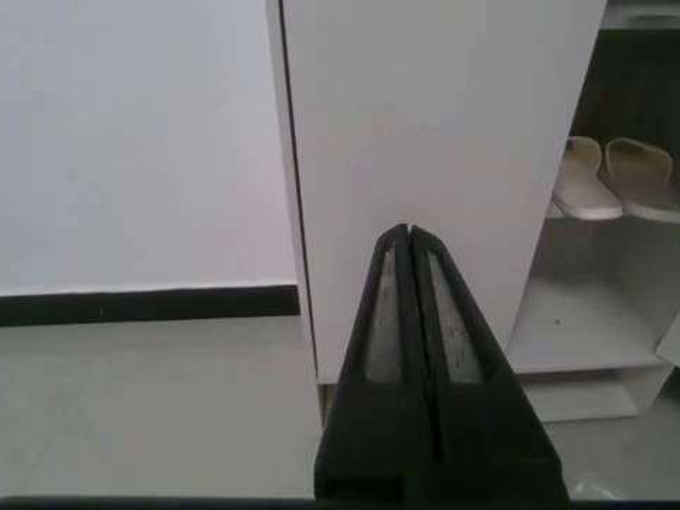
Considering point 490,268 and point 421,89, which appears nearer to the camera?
point 421,89

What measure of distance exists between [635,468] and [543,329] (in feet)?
0.818

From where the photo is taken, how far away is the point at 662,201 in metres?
0.519

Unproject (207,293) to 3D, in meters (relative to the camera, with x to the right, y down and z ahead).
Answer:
(-0.240, 0.071, 0.862)

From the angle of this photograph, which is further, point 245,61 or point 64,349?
point 64,349

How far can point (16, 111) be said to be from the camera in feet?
2.188

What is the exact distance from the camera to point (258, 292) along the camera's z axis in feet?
2.827

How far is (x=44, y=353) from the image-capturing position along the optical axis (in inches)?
33.68

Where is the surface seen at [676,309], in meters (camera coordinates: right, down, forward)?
(0.457, 0.074, 0.595)

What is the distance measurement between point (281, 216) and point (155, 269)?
25.5 cm

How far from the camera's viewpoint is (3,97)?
25.84 inches

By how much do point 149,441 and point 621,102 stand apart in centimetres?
88.5

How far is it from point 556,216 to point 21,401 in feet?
2.843

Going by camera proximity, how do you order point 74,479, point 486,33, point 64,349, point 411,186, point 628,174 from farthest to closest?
point 64,349
point 74,479
point 628,174
point 411,186
point 486,33

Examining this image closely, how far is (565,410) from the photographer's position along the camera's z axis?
2.332 feet

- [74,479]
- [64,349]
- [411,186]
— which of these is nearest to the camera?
[411,186]

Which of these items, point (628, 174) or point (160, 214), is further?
point (160, 214)

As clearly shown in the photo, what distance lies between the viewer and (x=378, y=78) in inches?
14.44

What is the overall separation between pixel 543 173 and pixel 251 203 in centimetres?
47.0

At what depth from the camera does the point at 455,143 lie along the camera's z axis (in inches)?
15.96

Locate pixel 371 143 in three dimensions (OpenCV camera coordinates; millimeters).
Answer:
(28, -96, 400)

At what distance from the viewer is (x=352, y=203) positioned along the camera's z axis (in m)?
0.434

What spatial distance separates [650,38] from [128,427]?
3.162 feet
